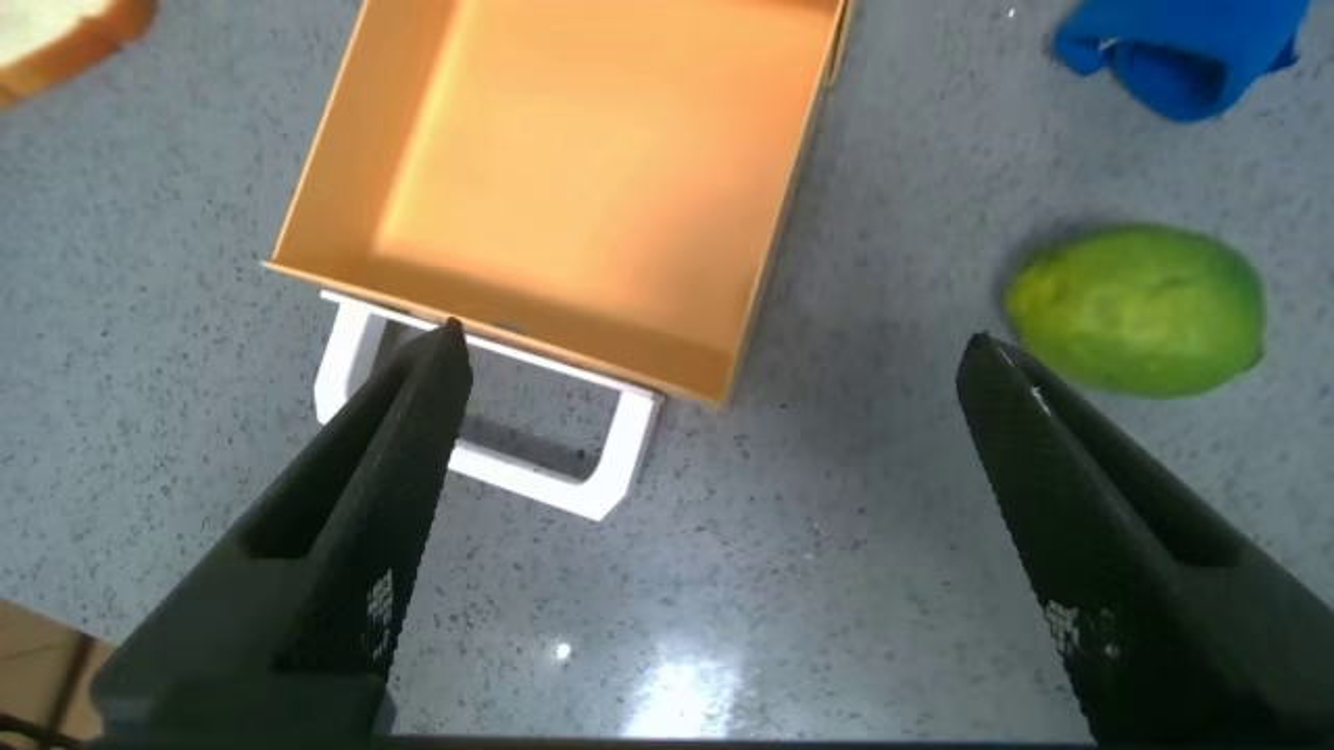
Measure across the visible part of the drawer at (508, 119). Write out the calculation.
Physical span ≈ 20.2 cm
Endpoints: (342, 67), (783, 206)
Apparent span = √((783 − 342)² + (206 − 67)²) = 462 px
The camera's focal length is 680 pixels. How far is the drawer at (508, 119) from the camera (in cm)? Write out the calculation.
Depth = focal length × physical span ÷ apparent span = 680 × 20.2 ÷ 462 = 29.7 cm
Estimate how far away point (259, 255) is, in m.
0.344
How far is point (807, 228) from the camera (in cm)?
31.0
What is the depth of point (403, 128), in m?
0.331
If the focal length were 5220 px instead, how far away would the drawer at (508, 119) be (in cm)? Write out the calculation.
Depth = focal length × physical span ÷ apparent span = 5220 × 20.2 ÷ 462 = 228.2 cm
